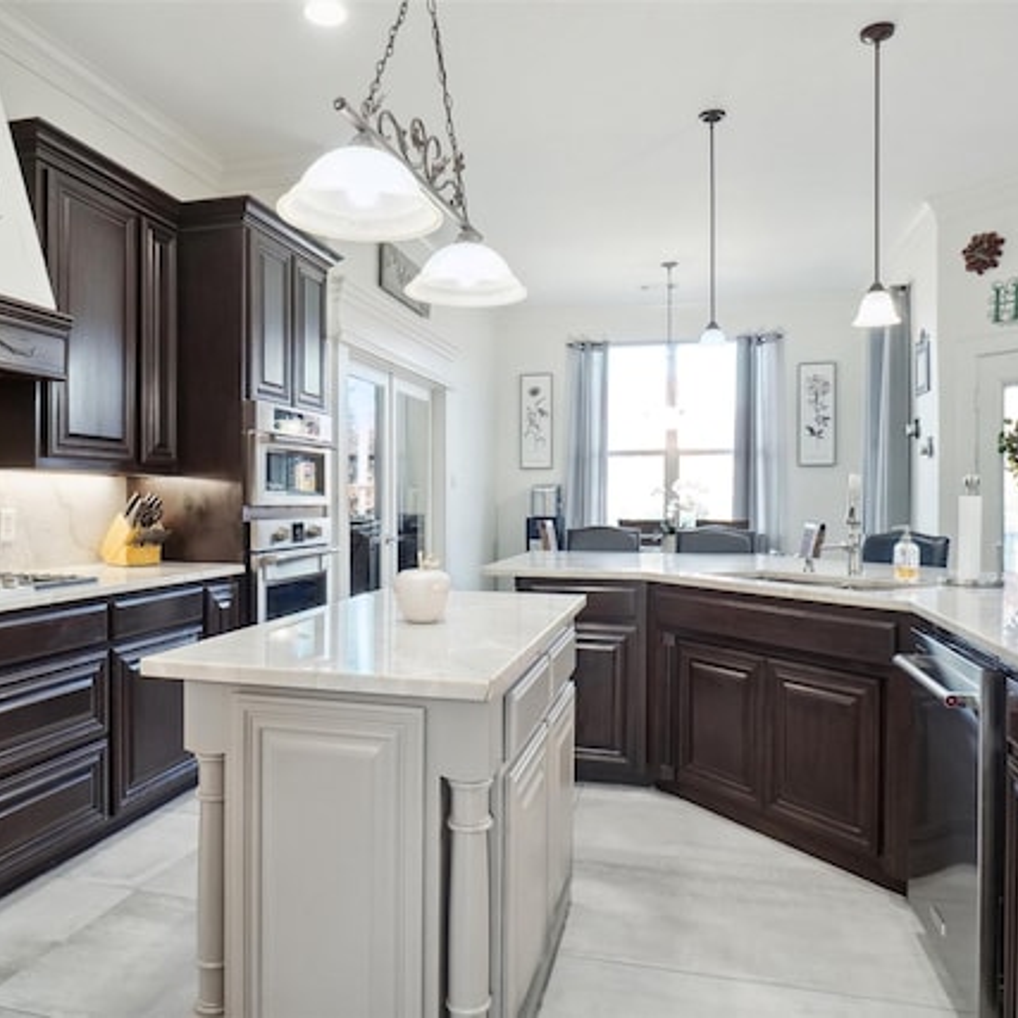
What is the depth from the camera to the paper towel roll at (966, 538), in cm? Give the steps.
Edges: (969, 494), (967, 581)
Physical span across the view ≈ 28.1 cm
Span in pixels = √((969 - 967)² + (581 - 494)²) = 87 px
Focal length ≈ 820 px
Depth = focal length · physical span / span in pixels = 820 · 28.1 / 87 = 264.9 cm
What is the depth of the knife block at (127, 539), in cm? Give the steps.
Edges: (100, 545), (162, 546)
Physical span across the view ≈ 26.7 cm
Span in pixels = √((162 - 100)² + (546 - 545)²) = 62 px
Depth = focal length · physical span / span in pixels = 820 · 26.7 / 62 = 353.1 cm
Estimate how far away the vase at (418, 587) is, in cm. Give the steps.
Edges: (422, 559), (422, 624)
Physical span across the view ≈ 16.0 cm
Span in pixels = 624 - 559 = 65 px
Depth = focal length · physical span / span in pixels = 820 · 16.0 / 65 = 201.8 cm
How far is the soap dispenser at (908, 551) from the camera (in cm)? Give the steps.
Edges: (906, 526), (906, 583)
Physical span across the view ≈ 20.1 cm
Span in pixels = 583 - 526 = 57 px
Depth = focal length · physical span / span in pixels = 820 · 20.1 / 57 = 289.2 cm
